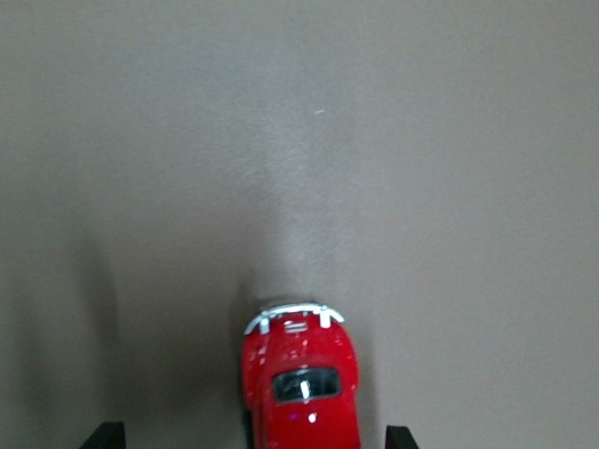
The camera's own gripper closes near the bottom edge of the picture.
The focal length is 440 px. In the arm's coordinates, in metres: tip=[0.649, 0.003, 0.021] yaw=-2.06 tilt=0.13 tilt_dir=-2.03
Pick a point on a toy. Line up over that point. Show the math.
Toy: pixel (305, 439)
Spot straight below the gripper: (259, 436)
Gap right in the image ≈ 0.014 m
Gap up in the image ≈ 0.005 m
Image right, in the arm's axes = (cos(yaw), sin(yaw)) = (cos(-2.06), sin(-2.06)) = (-0.470, -0.883)
Image up, in the arm's axes = (-sin(yaw), cos(yaw)) = (0.883, -0.470)
Move = gap right × image right + gap up × image up = 0.014 × (-0.470, -0.883) + 0.005 × (0.883, -0.470) = (-0.002, -0.015) m
New position = tip + move = (0.649, 0.003) + (-0.002, -0.015) = (0.647, -0.012) m
Length of the move = √((-0.002)² + (-0.015)²) = 0.015 m
Lined up before the move (within 0.02 m)? 0.015 < 0.02, so yes
